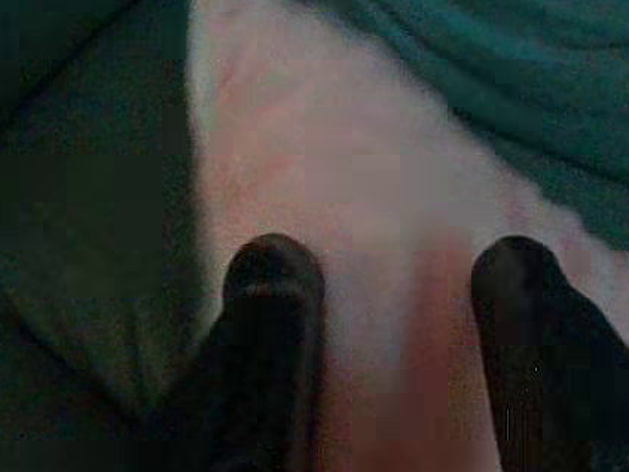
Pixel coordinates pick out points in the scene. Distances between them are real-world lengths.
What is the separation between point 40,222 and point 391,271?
0.661 ft

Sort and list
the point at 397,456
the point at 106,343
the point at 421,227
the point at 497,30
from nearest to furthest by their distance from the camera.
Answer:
the point at 397,456, the point at 421,227, the point at 106,343, the point at 497,30

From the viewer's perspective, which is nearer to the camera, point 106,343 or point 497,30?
point 106,343

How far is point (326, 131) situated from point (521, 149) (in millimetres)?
289

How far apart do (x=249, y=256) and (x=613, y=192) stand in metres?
0.359

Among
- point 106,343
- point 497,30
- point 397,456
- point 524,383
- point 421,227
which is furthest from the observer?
point 497,30

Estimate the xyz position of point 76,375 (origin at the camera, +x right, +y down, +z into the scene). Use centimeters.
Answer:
(-9.3, 5.5, 24.2)

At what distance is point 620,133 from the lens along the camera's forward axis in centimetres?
38.9

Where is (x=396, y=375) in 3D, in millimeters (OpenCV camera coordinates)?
(14, 23, 99)

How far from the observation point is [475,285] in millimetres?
94

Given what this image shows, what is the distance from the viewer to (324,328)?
9.3 cm

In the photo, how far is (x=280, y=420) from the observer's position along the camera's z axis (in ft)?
0.208

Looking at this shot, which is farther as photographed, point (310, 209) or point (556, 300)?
point (310, 209)

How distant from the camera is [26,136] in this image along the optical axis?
0.917 ft

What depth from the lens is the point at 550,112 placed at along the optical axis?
0.385 metres

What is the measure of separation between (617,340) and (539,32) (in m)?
0.333

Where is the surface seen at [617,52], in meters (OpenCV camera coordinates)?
(0.188, -0.113, 0.357)

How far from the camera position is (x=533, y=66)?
0.369 m

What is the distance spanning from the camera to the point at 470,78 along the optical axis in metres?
0.379

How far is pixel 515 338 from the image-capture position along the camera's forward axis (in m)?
0.078

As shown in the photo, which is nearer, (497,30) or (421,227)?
(421,227)

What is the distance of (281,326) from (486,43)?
1.107ft

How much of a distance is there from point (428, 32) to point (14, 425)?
11.87 inches
